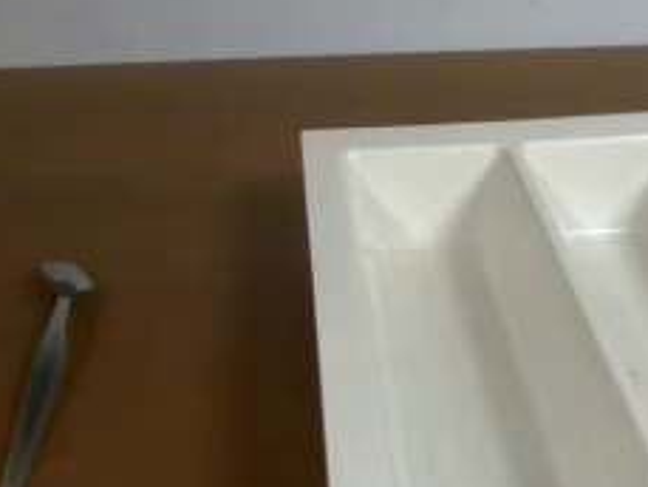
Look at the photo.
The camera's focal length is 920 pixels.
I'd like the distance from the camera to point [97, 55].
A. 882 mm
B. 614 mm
B
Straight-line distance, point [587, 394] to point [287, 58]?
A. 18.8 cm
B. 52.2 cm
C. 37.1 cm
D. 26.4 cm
C
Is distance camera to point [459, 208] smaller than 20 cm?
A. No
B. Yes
A
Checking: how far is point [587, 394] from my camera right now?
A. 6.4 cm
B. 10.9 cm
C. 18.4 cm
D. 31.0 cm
D
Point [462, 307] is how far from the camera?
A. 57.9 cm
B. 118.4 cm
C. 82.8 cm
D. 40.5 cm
D
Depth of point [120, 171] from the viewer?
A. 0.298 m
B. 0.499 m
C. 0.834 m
B
